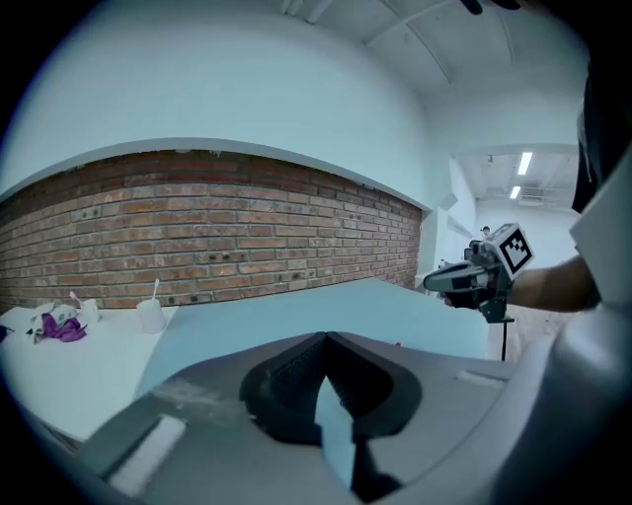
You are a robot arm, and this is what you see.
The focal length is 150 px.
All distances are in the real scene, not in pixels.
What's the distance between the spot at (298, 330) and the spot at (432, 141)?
around 2355 millimeters

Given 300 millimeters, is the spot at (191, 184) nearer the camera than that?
no

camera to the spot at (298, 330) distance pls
around 453 millimeters

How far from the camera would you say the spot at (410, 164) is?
around 1049 millimeters

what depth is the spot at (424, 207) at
around 1333 millimeters

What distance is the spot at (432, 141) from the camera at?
around 1294 millimeters

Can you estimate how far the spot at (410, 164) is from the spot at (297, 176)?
around 1033 millimeters

